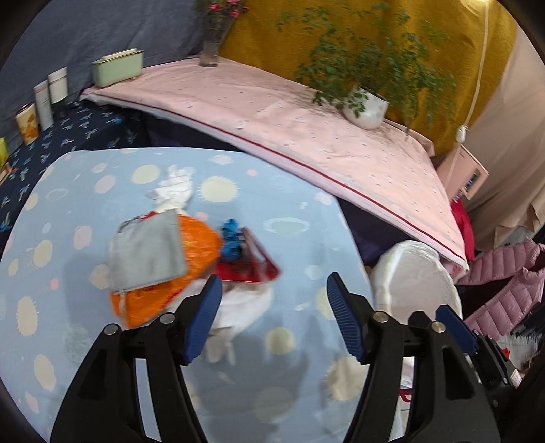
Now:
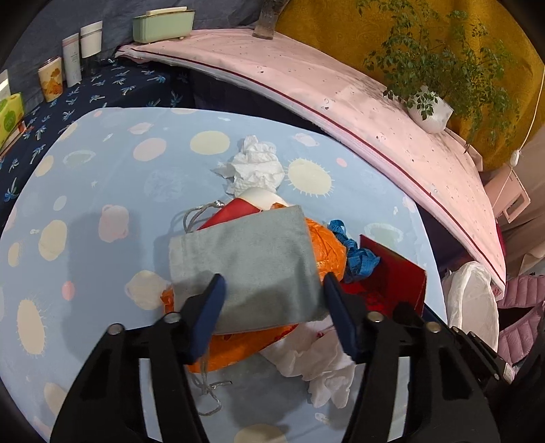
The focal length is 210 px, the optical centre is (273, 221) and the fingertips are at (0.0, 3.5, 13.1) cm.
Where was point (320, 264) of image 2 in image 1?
[190, 243]
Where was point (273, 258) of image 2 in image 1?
[157, 241]
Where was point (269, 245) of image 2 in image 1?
[156, 234]
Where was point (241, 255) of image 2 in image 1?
[142, 242]
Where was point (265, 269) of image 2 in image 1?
[153, 248]
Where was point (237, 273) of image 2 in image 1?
[139, 253]
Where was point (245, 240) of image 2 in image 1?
[144, 233]
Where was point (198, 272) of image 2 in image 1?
[121, 255]
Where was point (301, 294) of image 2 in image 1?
[171, 261]
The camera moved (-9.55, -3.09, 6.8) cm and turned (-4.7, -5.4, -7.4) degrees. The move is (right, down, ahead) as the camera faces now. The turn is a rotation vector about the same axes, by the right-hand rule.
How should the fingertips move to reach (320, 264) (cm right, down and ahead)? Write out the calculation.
Match in image 1: (190, 243)
Lens distortion: too large to triangulate
Estimated depth ≈ 13.5 cm
Right of the camera = (x − centre x) × depth / focal length = (320 − 273) × 13.5 / 210 = 3.0 cm
Down from the camera = (y − centre y) × depth / focal length = (264 − 221) × 13.5 / 210 = 2.8 cm
Offset = (right, down, depth) − fingertips = (3.0, 2.8, 13.5) − (0.0, 3.5, 13.1) = (3.0, -0.7, 0.4) cm
Between the fingers? maybe
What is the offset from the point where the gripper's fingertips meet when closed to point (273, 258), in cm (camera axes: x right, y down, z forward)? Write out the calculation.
Match in image 1: (157, 241)
Lens distortion: too large to triangulate
Estimated depth ≈ 12.2 cm
Right of the camera = (x − centre x) × depth / focal length = (273 − 273) × 12.2 / 210 = 0.0 cm
Down from the camera = (y − centre y) × depth / focal length = (258 − 221) × 12.2 / 210 = 2.1 cm
Offset = (right, down, depth) − fingertips = (0.0, 2.1, 12.2) − (0.0, 3.5, 13.1) = (0.0, -1.4, -0.9) cm
Between the fingers? maybe
